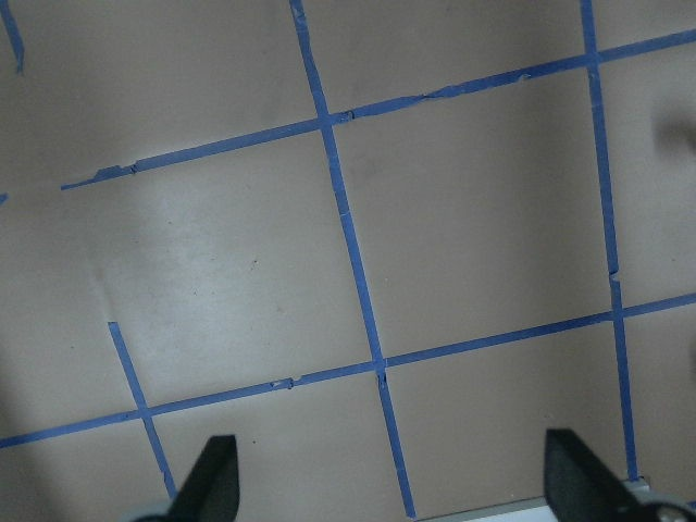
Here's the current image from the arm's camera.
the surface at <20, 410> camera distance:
51.8 cm
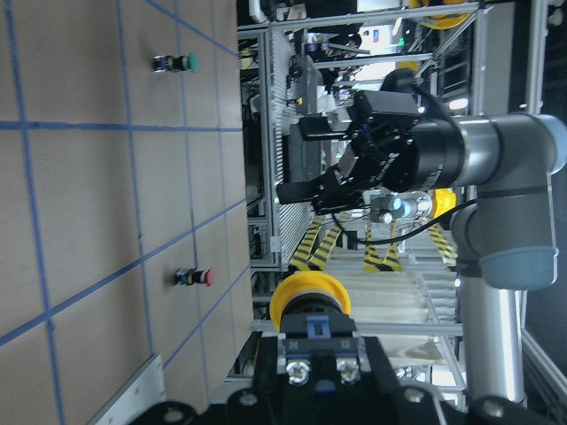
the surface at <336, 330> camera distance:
15.3 cm
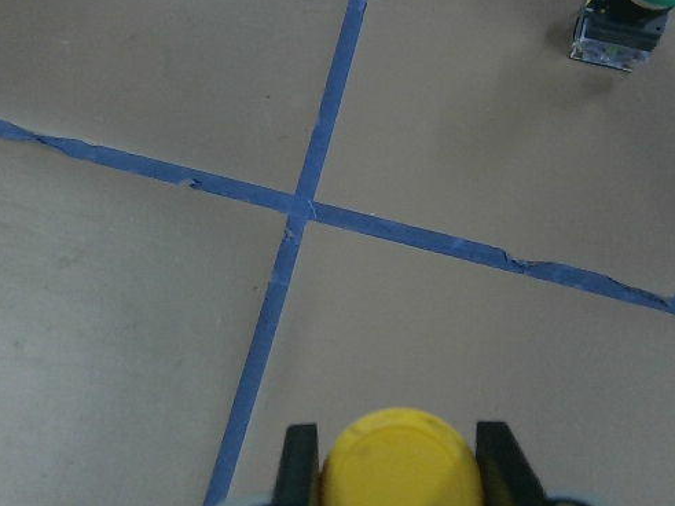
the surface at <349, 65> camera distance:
33.0 cm
